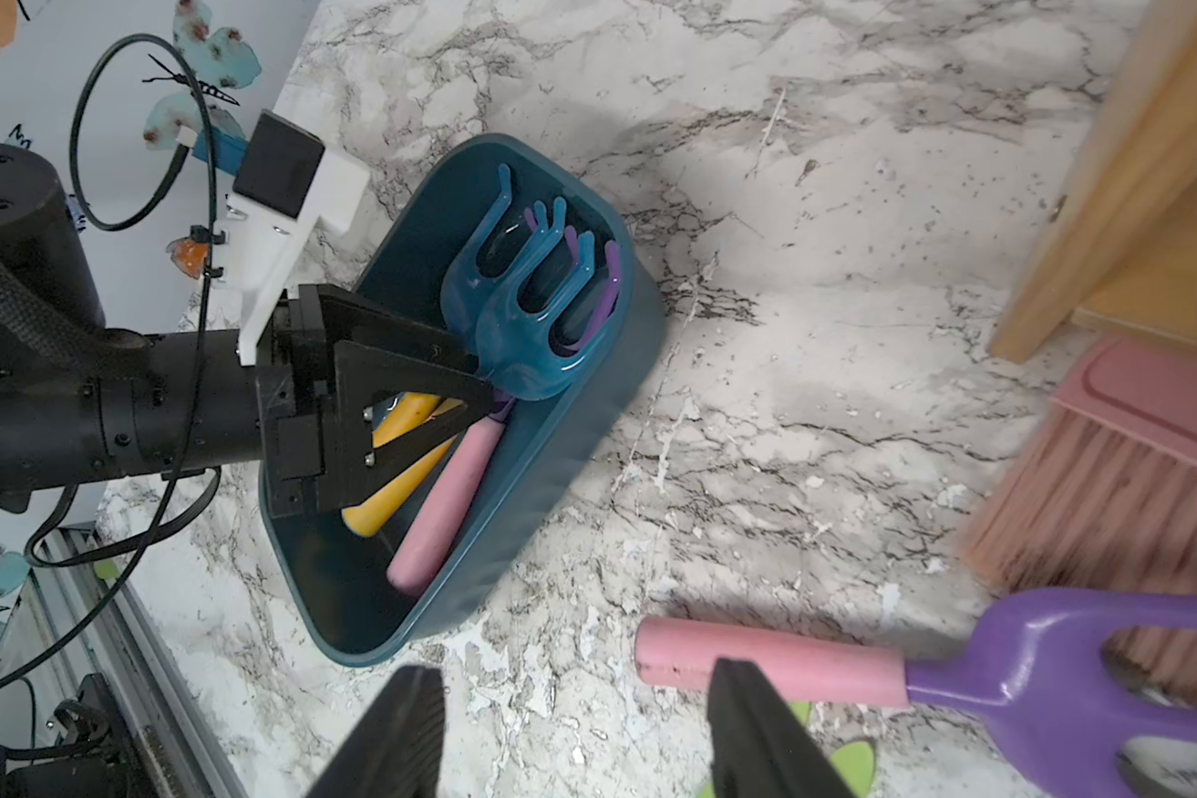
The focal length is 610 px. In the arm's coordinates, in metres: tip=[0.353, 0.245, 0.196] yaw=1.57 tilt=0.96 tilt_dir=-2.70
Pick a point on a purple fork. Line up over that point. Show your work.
Purple fork: pixel (1005, 665)
Spot straight below the gripper: (791, 650)
Gap right in the image ≈ 0.065 m
Gap up in the image ≈ -0.002 m
Image right, in the arm's axes = (cos(yaw), sin(yaw)) = (cos(1.57), sin(1.57)) = (0.001, 1.000)
Image up, in the arm's axes = (-sin(yaw), cos(yaw)) = (-1.000, 0.001)
Move = gap right · image right + gap up · image up = 0.065 · (0.001, 1.000) + (-0.002) · (-1.000, 0.001) = (0.002, 0.065) m
Target = tip + move = (0.353, 0.245) + (0.002, 0.065) = (0.355, 0.310) m
Distance to move = √(0.002² + 0.065²) = 0.065 m
Lined up already (within 0.02 m)? 0.065 ≥ 0.02, so no
